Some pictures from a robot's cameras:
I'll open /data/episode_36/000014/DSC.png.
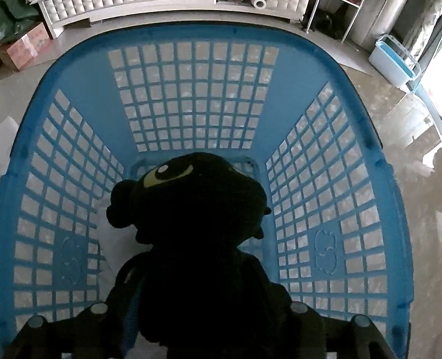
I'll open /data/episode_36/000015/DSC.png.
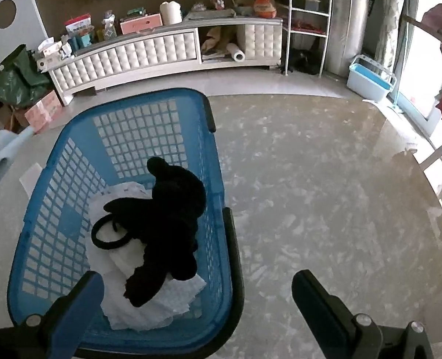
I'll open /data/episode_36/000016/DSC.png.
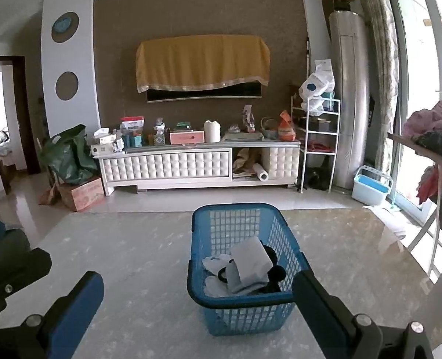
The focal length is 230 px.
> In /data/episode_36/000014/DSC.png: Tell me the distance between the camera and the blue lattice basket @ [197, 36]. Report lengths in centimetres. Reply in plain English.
Roughly 12.1 centimeters.
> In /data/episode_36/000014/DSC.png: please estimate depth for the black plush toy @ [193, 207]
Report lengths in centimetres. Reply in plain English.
About 9.6 centimeters.
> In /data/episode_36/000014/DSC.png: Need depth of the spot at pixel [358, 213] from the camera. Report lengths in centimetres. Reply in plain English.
Depth: 10.6 centimeters.
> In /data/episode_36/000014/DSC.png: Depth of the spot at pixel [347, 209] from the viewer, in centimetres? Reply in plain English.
Looks like 11.4 centimeters.
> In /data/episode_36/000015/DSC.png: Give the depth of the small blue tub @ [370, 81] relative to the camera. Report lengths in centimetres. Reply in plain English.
About 125.2 centimeters.
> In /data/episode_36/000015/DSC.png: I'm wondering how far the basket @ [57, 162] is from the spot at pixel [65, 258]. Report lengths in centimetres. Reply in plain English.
Around 10.7 centimeters.
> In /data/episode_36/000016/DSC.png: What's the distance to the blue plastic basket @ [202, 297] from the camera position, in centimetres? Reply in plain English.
It's 25.9 centimeters away.
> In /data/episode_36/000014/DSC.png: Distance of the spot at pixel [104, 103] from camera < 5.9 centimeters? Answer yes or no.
no
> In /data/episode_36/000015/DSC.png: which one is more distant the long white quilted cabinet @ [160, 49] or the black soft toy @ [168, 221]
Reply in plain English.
the long white quilted cabinet
